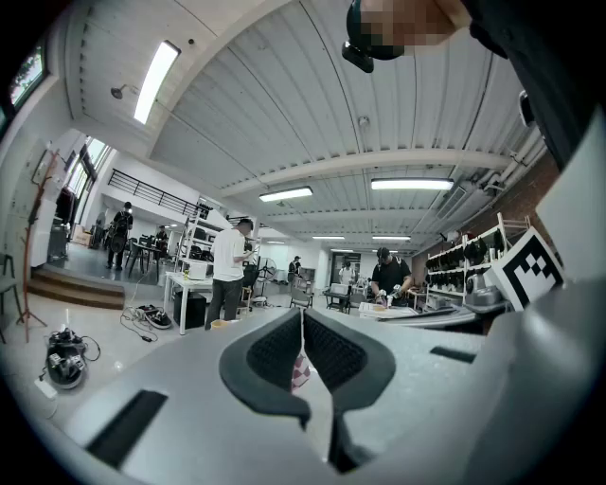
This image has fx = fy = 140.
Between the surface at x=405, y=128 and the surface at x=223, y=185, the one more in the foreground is the surface at x=405, y=128.
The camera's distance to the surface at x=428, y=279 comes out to 3.28 m.
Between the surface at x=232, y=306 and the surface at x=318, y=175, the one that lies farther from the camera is the surface at x=318, y=175.
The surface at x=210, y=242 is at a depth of 2.85 m.
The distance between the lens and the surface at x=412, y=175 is 1.94 m.
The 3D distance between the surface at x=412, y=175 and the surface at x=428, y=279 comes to 3.17 m.
